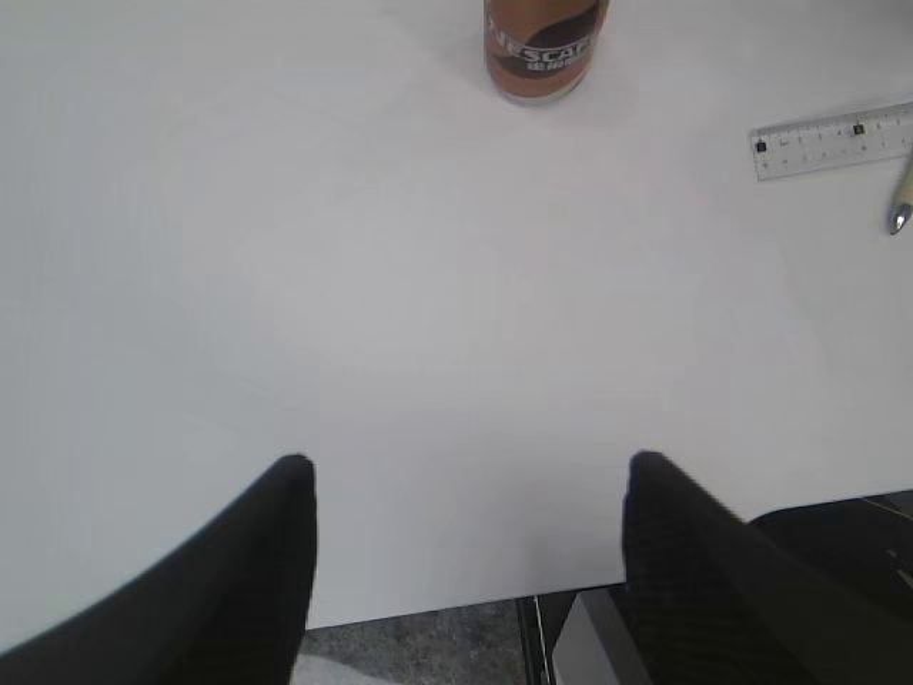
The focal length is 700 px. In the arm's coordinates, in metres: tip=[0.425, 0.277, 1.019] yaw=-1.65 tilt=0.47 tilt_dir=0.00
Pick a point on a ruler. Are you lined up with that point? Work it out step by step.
Ruler: at (866, 136)
Going straight down, the gripper lands at: (483, 426)
Offset right in the image ≈ 0.204 m
Offset up in the image ≈ 0.158 m
Image right, in the arm's axes = (cos(yaw), sin(yaw)) = (cos(-1.65), sin(-1.65)) = (-0.079, -0.997)
Image up, in the arm's axes = (-sin(yaw), cos(yaw)) = (0.997, -0.079)
Move = offset right · image right + offset up · image up = 0.204 · (-0.079, -0.997) + 0.158 · (0.997, -0.079) = (0.141, -0.216) m
Target = tip + move = (0.425, 0.277) + (0.141, -0.216) = (0.566, 0.061) m
Length of the move = √(0.141² + (-0.216)²) = 0.258 m
Lined up (within 0.02 m)? 0.258 ≥ 0.02, so no
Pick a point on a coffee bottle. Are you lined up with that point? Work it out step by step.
Coffee bottle: at (539, 42)
Going straight down, the gripper lands at: (483, 426)
Offset right in the image ≈ 0.025 m
Offset up in the image ≈ 0.177 m
Image right, in the arm's axes = (cos(yaw), sin(yaw)) = (cos(-1.65), sin(-1.65)) = (-0.079, -0.997)
Image up, in the arm's axes = (-sin(yaw), cos(yaw)) = (0.997, -0.079)
Move = offset right · image right + offset up · image up = 0.025 · (-0.079, -0.997) + 0.177 · (0.997, -0.079) = (0.174, -0.039) m
Target = tip + move = (0.425, 0.277) + (0.174, -0.039) = (0.599, 0.238) m
Length of the move = √(0.174² + (-0.039)²) = 0.178 m
Lined up (within 0.02 m)? 0.178 ≥ 0.02, so no
